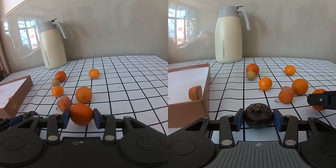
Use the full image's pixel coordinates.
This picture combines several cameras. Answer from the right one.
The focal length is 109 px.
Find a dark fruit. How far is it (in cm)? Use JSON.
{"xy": [258, 115], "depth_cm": 12.5}
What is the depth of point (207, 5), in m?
0.44
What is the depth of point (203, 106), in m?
0.13
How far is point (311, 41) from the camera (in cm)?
59.4
